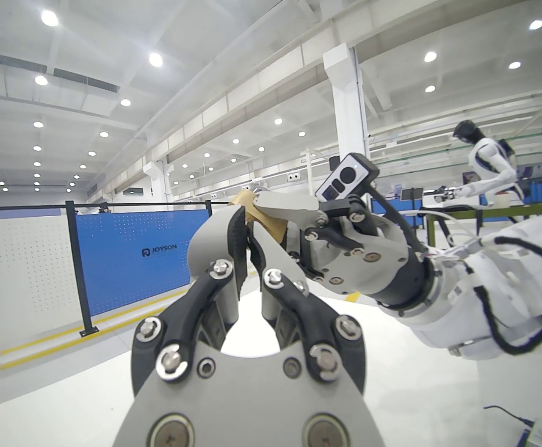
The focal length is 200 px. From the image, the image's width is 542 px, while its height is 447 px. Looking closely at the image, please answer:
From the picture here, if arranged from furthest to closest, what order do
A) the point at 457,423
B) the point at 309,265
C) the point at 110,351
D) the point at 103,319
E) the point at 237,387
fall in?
the point at 103,319 → the point at 110,351 → the point at 457,423 → the point at 309,265 → the point at 237,387

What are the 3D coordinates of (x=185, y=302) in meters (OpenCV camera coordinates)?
(-0.028, 0.030, 0.080)

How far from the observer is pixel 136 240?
2054 mm

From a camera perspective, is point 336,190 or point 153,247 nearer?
point 336,190

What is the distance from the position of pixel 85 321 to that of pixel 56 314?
0.728 feet

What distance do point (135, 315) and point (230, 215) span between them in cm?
235.3

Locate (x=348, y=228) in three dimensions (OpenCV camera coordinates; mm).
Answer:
(66, 2, 144)

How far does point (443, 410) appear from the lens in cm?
23.6

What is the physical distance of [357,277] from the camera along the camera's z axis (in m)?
0.165

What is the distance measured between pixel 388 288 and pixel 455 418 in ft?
0.819

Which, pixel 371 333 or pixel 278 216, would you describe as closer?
pixel 278 216

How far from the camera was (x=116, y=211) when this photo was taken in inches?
79.28

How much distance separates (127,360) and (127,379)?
0.068 m

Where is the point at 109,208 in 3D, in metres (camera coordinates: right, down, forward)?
(-1.525, -0.182, 2.049)

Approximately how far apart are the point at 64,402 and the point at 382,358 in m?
0.562

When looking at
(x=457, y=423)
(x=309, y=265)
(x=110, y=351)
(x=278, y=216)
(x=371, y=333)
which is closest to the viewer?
(x=278, y=216)

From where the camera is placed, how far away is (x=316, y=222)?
0.471 ft

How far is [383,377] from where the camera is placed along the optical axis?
31.3 centimetres

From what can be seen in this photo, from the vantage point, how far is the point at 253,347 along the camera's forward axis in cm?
43.5

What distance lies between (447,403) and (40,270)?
7.654 ft

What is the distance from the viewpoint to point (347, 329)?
0.230 ft

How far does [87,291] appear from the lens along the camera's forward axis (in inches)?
67.55

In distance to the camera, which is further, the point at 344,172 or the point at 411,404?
the point at 411,404
